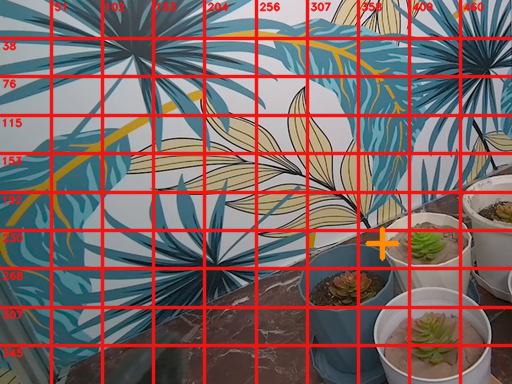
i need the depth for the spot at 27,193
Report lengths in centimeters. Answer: 67.8 centimeters.
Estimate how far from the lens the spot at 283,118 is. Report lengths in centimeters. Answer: 72.1 centimeters.
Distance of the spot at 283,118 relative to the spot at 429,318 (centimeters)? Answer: 45.5 centimeters.
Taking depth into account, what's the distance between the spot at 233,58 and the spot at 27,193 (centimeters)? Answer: 39.0 centimeters.
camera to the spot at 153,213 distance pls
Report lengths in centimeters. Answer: 72.6 centimeters.
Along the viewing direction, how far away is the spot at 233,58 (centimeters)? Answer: 66.9 centimeters.
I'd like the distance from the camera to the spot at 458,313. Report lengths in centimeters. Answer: 39.9 centimeters.
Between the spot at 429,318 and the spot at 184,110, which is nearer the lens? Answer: The spot at 429,318.
